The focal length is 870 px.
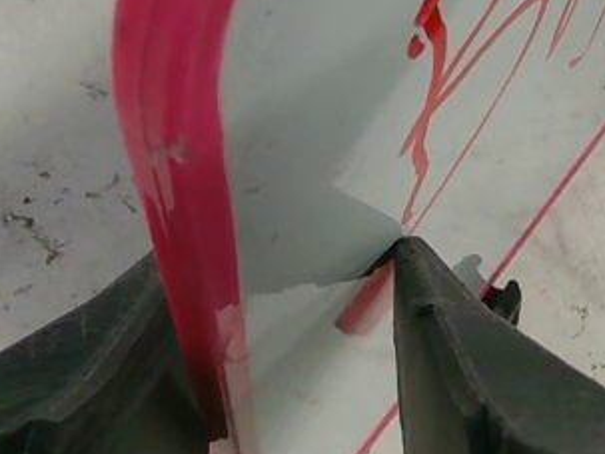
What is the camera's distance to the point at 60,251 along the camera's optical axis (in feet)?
0.896

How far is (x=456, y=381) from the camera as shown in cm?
8.4

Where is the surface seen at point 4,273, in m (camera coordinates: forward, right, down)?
(0.264, -0.089, 0.013)

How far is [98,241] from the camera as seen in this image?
0.279 m

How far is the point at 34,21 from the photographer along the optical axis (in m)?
0.268

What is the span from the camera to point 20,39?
26.6 cm

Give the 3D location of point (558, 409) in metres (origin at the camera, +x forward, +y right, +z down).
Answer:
(0.075, 0.022, 0.016)

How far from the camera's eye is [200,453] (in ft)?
0.429

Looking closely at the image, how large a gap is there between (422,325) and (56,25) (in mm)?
207

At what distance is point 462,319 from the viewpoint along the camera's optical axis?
10.2 cm

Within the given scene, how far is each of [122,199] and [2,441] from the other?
22.5cm

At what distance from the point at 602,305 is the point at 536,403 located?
34.2 centimetres

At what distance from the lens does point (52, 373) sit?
0.088 meters

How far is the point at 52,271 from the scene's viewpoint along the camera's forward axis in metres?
0.272

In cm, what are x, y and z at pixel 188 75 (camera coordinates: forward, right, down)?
(7.1, -0.9, -1.3)
